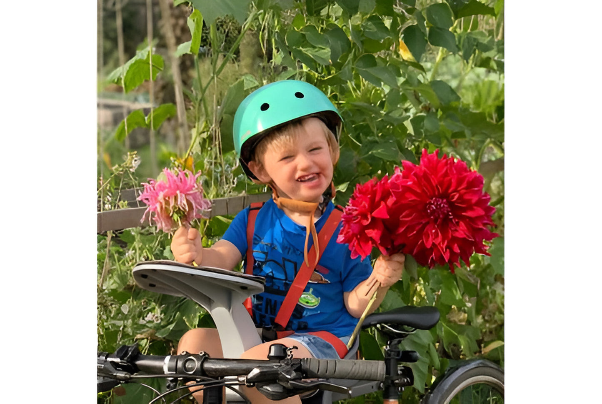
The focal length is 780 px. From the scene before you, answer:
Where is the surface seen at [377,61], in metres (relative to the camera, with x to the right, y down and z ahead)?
(0.20, -0.38, 2.08)

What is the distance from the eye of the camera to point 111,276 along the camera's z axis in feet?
6.70

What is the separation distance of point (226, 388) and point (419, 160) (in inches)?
32.0

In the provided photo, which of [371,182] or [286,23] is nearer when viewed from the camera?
[371,182]

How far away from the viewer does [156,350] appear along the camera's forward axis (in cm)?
210

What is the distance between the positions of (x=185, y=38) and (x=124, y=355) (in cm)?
88

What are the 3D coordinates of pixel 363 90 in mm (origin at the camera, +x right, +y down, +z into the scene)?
(174, -308, 2152)

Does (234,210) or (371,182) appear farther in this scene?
(234,210)

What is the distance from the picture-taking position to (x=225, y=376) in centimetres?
154

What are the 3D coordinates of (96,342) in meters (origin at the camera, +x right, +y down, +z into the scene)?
(-0.52, 0.36, 1.98)

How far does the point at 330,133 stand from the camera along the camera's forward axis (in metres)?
1.93

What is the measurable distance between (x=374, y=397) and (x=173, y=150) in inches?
33.5

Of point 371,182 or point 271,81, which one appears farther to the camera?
point 271,81

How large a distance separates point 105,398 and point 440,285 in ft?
3.09

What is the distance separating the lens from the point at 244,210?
2.02m

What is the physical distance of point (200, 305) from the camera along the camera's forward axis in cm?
181

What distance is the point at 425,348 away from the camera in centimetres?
207

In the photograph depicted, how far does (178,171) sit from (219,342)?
45 centimetres

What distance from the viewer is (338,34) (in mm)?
2037

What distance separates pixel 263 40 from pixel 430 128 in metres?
0.51

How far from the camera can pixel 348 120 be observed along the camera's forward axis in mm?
2119
